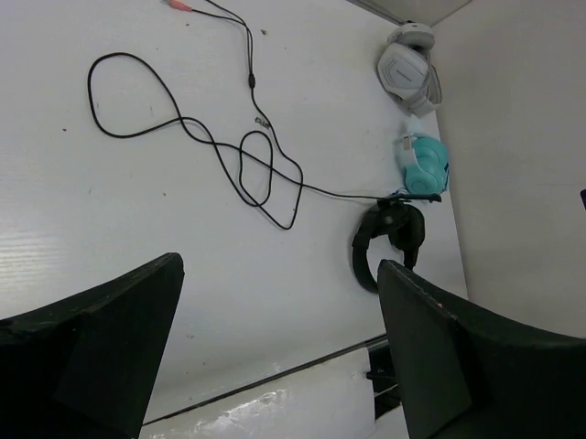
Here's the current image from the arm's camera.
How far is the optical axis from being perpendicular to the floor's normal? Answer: 51 deg.
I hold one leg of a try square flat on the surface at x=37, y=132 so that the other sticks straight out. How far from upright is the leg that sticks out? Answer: 0 deg.
